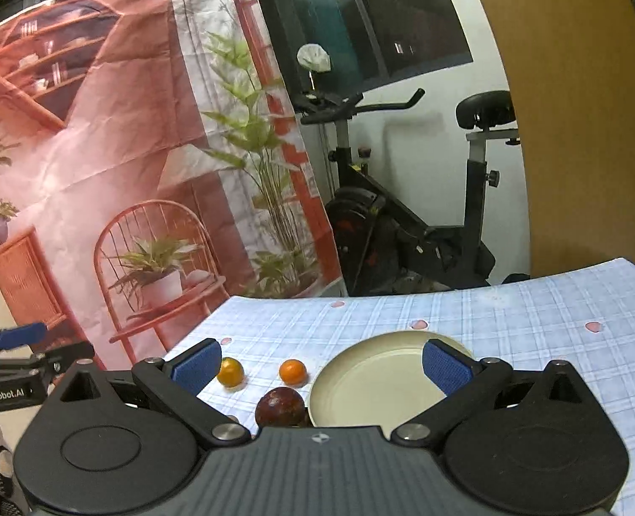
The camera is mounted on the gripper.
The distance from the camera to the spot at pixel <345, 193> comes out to 1303 millimeters.
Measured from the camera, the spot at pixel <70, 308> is 723 millimeters away.
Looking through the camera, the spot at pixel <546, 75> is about 361 millimeters away.
